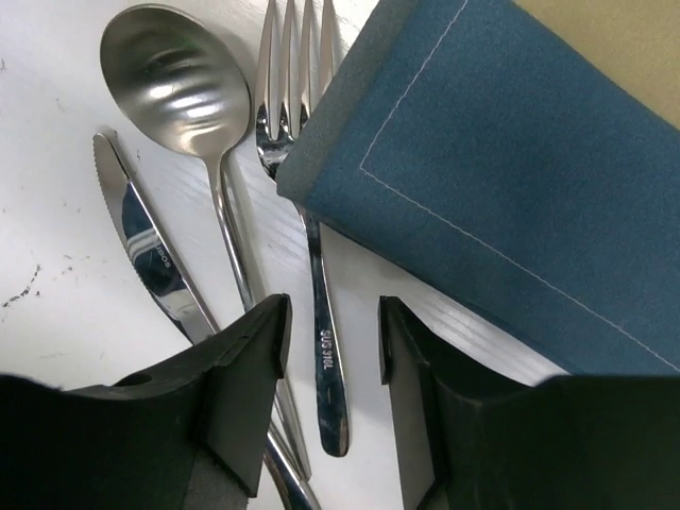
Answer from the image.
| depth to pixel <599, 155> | 12.7 centimetres |
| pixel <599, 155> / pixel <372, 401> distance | 12.9 centimetres |
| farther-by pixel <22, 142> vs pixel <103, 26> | 2.5 centimetres |
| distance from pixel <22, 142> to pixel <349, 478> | 21.0 centimetres |
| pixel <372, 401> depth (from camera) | 18.3 centimetres |
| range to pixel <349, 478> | 20.4 centimetres |
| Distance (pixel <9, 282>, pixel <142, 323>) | 7.4 centimetres |
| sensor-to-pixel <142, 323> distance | 19.5 centimetres |
